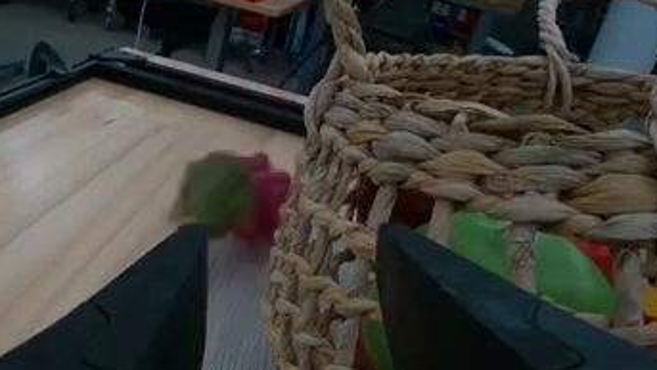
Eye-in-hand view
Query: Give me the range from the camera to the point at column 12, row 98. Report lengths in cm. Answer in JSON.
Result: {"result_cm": 60.6}
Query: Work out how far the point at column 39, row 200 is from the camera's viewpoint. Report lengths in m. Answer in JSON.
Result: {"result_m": 0.464}
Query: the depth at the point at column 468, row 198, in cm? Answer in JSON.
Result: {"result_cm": 18.8}
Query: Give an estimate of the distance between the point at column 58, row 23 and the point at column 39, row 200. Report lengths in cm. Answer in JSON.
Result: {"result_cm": 379.6}
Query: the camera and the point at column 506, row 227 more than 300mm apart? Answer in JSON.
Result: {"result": false}
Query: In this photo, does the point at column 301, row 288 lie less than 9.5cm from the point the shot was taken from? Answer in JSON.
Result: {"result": false}
